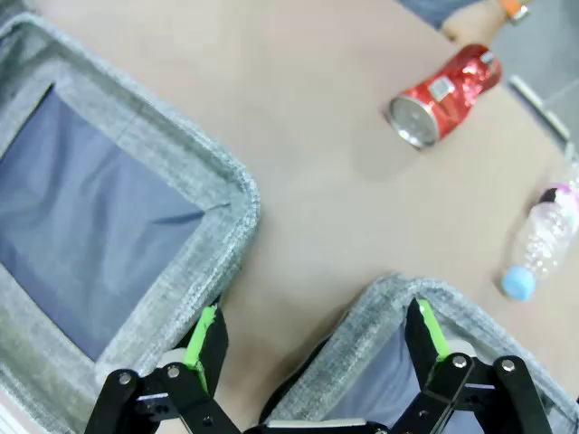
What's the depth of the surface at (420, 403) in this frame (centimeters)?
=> ~8 centimeters
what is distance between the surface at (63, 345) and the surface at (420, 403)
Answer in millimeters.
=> ~266 millimeters
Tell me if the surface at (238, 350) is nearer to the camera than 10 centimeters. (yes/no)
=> no
